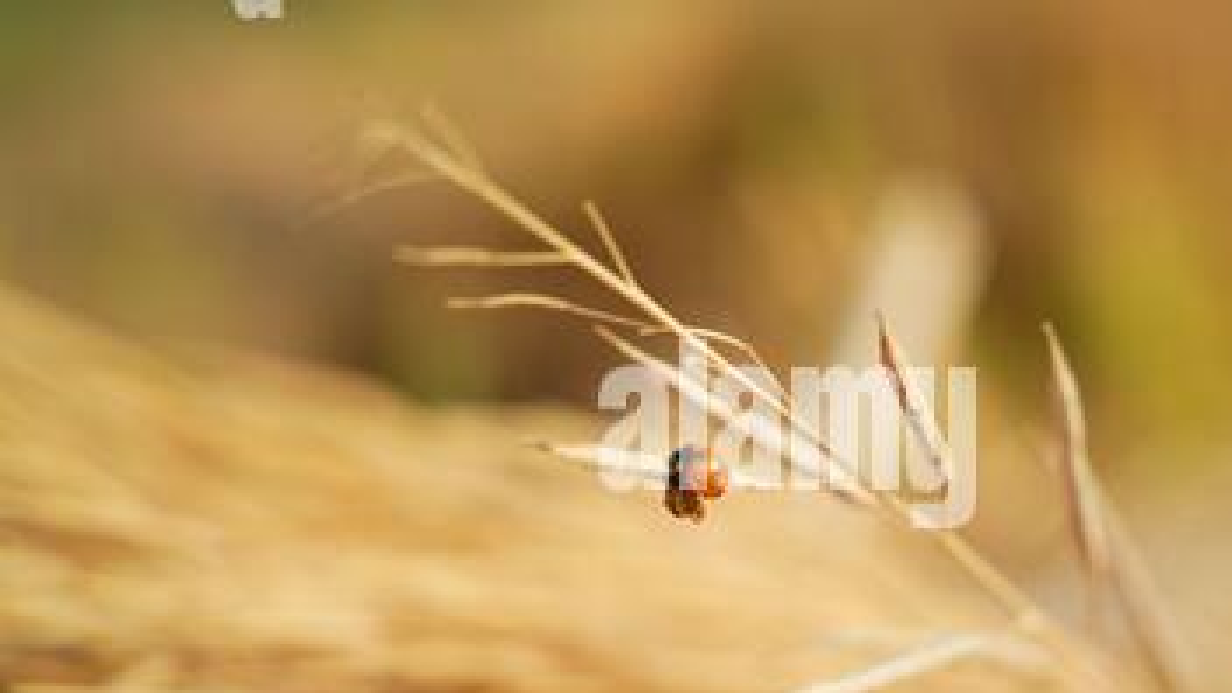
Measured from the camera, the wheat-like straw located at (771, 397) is 211 mm away.
